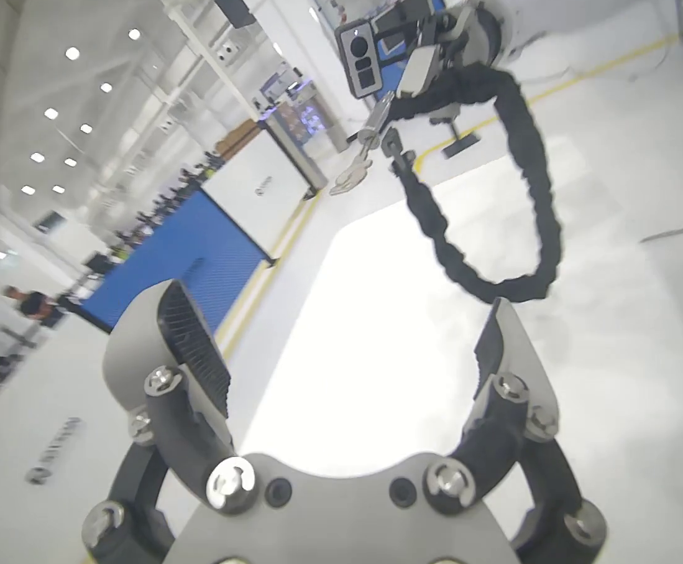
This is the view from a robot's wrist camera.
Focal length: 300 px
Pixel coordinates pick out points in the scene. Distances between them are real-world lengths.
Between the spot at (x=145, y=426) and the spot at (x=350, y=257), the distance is 67 cm.
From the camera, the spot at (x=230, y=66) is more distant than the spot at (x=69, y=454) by 294 cm.
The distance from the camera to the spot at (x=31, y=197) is 449 cm.
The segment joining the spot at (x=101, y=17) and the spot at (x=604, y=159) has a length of 610 cm.
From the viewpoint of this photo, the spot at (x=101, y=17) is 378 cm away.
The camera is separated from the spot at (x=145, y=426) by 7 cm.
